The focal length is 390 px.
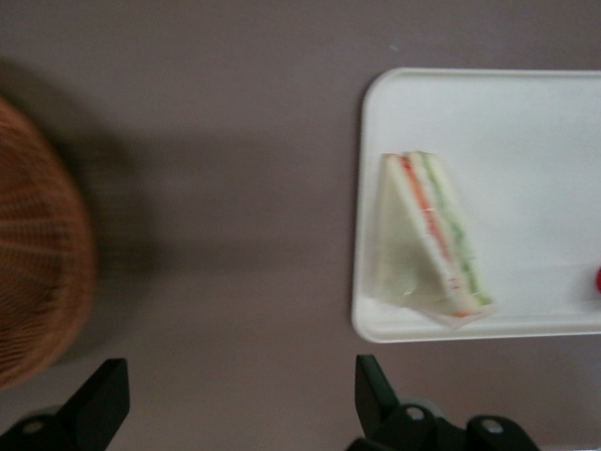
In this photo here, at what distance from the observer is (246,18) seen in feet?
1.046

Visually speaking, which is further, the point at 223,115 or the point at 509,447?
the point at 223,115

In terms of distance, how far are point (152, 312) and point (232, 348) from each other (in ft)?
0.295

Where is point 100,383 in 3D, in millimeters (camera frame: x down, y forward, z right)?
(50, 123, -64)

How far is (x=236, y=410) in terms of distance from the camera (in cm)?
43.5

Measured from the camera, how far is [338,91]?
1.118 feet

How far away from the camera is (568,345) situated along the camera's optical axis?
43.8 centimetres

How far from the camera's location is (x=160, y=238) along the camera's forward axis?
368mm

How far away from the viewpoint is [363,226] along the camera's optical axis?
374 mm

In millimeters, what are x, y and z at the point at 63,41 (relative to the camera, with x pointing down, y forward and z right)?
(-148, 314, -191)

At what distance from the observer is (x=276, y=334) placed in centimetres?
40.9

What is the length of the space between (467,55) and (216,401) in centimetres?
42.6

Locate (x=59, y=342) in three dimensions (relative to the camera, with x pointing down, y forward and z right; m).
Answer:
(0.099, 0.328, -0.204)

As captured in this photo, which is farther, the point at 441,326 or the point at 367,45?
the point at 441,326

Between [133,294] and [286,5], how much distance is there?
0.978 feet

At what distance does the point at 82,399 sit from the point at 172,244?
0.265 meters

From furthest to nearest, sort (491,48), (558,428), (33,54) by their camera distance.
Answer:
(558,428), (491,48), (33,54)

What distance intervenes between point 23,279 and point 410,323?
1.244 feet

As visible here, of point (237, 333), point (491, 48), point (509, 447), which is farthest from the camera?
point (237, 333)

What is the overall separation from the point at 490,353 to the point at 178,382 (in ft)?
1.134

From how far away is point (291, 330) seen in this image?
40.9 cm

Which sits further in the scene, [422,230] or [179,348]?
[179,348]

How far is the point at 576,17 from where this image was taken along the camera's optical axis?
0.336 metres
